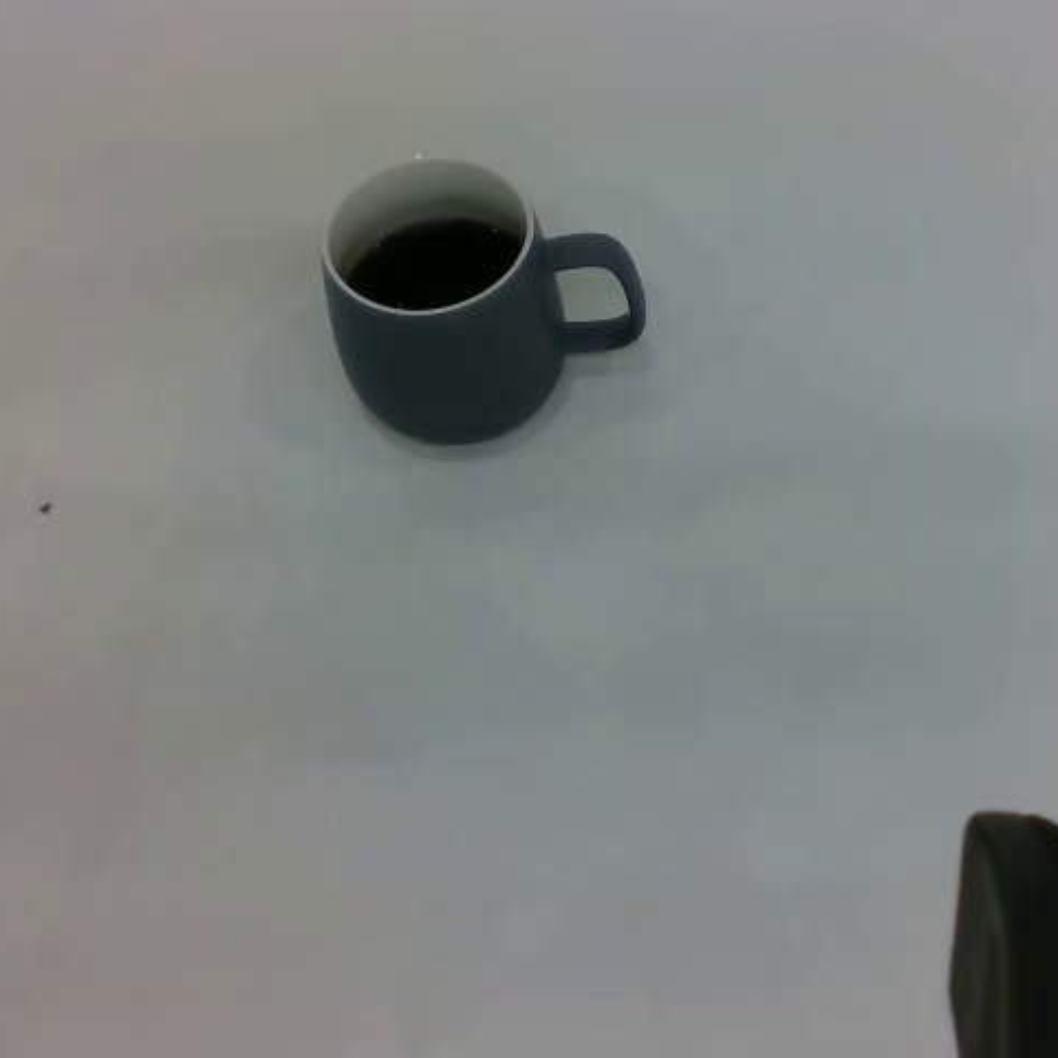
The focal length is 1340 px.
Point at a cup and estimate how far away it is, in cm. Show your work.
Location: (450, 364)
Edge pixels: (381, 172), (547, 398)
Size in the image = √((547 - 381)² + (398 - 172)²) = 280 px
Physical size ≈ 11.5 cm
Depth = focal length × physical size / size in the image = 1340 × 11.5 / 280 = 55.0 cm
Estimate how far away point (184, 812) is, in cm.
49.4
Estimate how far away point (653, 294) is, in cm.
62.1
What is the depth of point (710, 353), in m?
0.603
